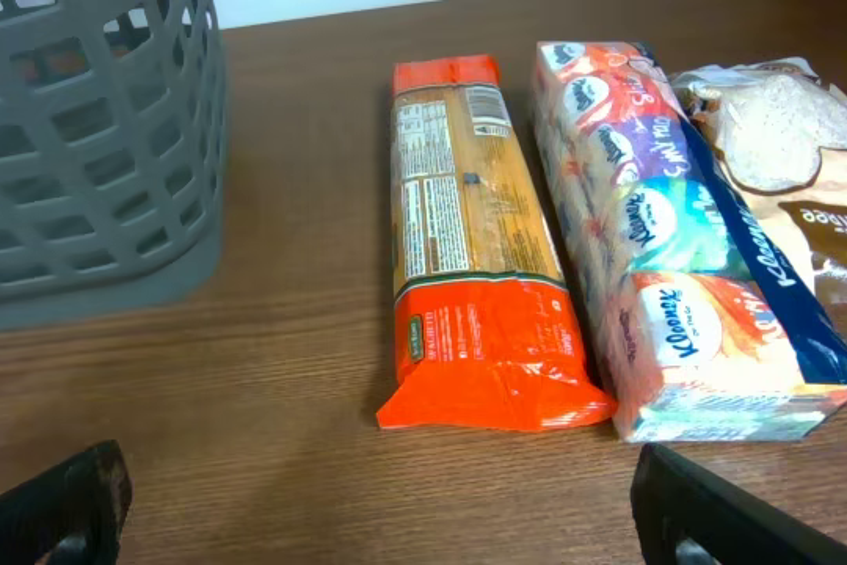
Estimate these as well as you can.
Within 0.03 meters, is the end effector aimed at the orange pasta packet at (480, 253)?
=> no
Do you know how far the fingertips are from the tissue pack at (668, 253)? Round it. Answer in a sentence.
=> The gap from the gripper tips to the tissue pack at (668, 253) is around 0.17 meters.
Is the gripper going to be short of the orange pasta packet at (480, 253) even after moving 0.2 meters in the direction it points?
=> no
